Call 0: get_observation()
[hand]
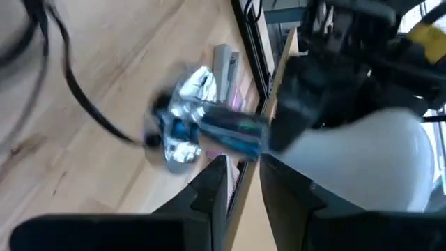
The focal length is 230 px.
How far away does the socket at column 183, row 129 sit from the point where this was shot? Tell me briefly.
0.174 m, roughly.

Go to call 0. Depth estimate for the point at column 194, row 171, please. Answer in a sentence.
That's 0.420 m.

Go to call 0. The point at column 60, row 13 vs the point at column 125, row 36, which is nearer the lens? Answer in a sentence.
I'd say the point at column 60, row 13.

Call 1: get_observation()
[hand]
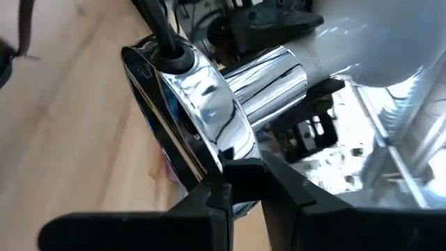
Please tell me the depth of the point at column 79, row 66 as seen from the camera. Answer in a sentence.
I'd say 0.291 m.

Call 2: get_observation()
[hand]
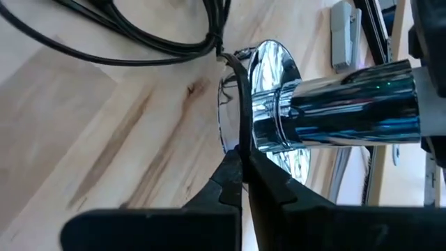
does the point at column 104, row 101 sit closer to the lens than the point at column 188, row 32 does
yes

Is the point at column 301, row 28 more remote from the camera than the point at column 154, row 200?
yes

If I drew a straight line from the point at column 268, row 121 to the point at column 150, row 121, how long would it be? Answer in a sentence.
My estimate is 0.086 m.

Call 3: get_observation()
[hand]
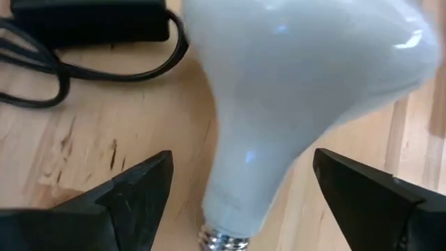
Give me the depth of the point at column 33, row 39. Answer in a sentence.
It's 0.098 m away.

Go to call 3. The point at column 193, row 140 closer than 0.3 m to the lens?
yes

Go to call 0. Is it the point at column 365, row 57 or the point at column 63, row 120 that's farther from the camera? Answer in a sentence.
The point at column 63, row 120 is the more distant one.

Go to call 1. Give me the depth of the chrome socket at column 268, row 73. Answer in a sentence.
Its depth is about 0.141 m.

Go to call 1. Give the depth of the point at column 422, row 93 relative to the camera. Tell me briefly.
Maybe 3.028 m.

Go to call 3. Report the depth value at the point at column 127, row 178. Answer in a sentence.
I'd estimate 0.076 m.

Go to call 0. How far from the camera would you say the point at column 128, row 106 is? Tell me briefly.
Somewhere near 0.277 m.

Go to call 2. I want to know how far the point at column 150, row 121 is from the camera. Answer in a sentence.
The depth is 0.166 m.

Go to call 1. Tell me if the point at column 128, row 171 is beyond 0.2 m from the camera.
yes

